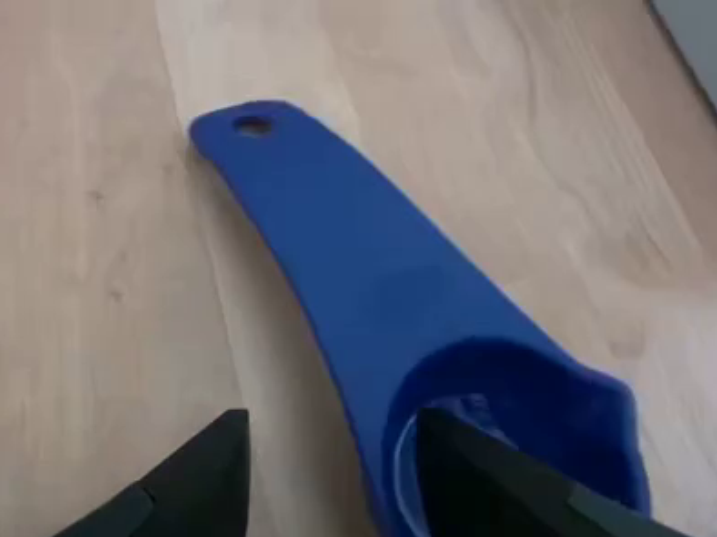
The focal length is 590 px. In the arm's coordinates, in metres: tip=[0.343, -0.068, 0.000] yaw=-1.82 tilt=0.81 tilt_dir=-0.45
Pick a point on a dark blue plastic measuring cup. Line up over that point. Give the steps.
Dark blue plastic measuring cup: pixel (454, 394)
Going straight down, the gripper lands at: (317, 443)
Gap right in the image ≈ 0.026 m
Gap up in the image ≈ 0.010 m
Image right, in the arm's axes = (cos(yaw), sin(yaw)) = (cos(-1.82), sin(-1.82)) = (-0.247, -0.969)
Image up, in the arm's axes = (-sin(yaw), cos(yaw)) = (0.969, -0.247)
Move = gap right * image right + gap up * image up = 0.026 * (-0.247, -0.969) + 0.010 * (0.969, -0.247) = (0.003, -0.028) m
Goal = tip + move = (0.343, -0.068) + (0.003, -0.028) = (0.346, -0.096) m
Length of the move = sqrt(0.003^2 + (-0.028)^2) = 0.028 m
Lined up before the move (within 0.02 m)? 0.028 >= 0.02, so no
